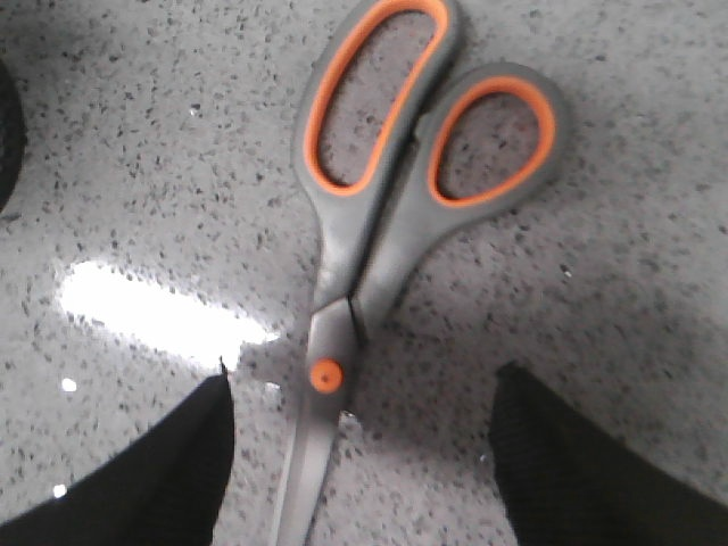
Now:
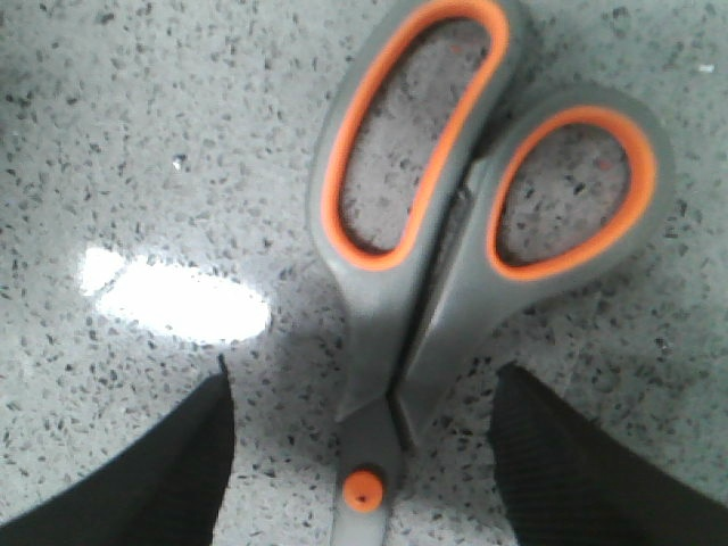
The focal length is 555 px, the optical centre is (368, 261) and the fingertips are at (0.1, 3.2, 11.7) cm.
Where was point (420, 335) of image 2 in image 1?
[376, 250]
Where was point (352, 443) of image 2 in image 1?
[319, 336]
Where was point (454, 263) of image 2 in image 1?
[403, 192]
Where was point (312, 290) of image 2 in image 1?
[293, 216]
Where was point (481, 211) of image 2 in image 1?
[425, 152]
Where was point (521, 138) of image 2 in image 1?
[457, 98]
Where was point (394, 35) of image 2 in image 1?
[363, 18]
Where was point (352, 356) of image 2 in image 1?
[322, 265]
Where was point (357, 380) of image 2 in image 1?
[326, 284]
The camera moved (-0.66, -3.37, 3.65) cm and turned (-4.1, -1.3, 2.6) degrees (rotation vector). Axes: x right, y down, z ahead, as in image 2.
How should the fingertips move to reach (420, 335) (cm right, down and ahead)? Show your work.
Match in image 1: (376, 250)
Lens distortion: small
With the camera's turn undone = (376, 250) rotated by (4.1, 1.3, -2.6) degrees = (387, 209)
Parallax in y = 209 − 335 = -126 px
Pixels from centre = 209 − 261 = -52 px
Depth = (focal length × move down − pixels from centre × move ahead) / parallax = (555 × (-3.37) − (-52) × 3.65) / (-126) = (-1870.35 − (-189.8)) / (-126) = -1680.55 / (-126) = 13.3 cm
Right of the camera = (x − centre x) × depth / focal length = (420 − 368) × 13.3 / 555 = 1.2 cm
Down from the camera = (y − centre y) × depth / focal length = (335 − 261) × 13.3 / 555 = 1.8 cm
Offset = (right, down, depth) − fingertips = (1.2, 1.8, 13.3) − (0.1, 3.2, 11.7) = (1.1, -1.4, 1.6) cm
Would closing now pinch that exact spot? no
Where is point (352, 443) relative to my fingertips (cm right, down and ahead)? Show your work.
Match in image 1: (319, 336)
Lens distortion: small
With the camera's turn undone = (319, 336) rotated by (4.1, 1.3, -2.6) degrees = (334, 298)
Parallax in y = 298 − 443 = -145 px
Pixels from centre = 298 − 261 = 37 px
Depth = (focal length × move down − pixels from centre × move ahead) / parallax = (555 × (-3.37) − 37 × 3.65) / (-145) = (-1870.35 − 135.05) / (-145) = -2005.4 / (-145) = 13.8 cm
Right of the camera = (x − centre x) × depth / focal length = (352 − 368) × 13.8 / 555 = -0.4 cm
Down from the camera = (y − centre y) × depth / focal length = (443 − 261) × 13.8 / 555 = 4.5 cm
Offset = (right, down, depth) − fingertips = (-0.4, 4.5, 13.8) − (0.1, 3.2, 11.7) = (-0.5, 1.3, 2.1) cm
Would closing now pinch that exact spot? no
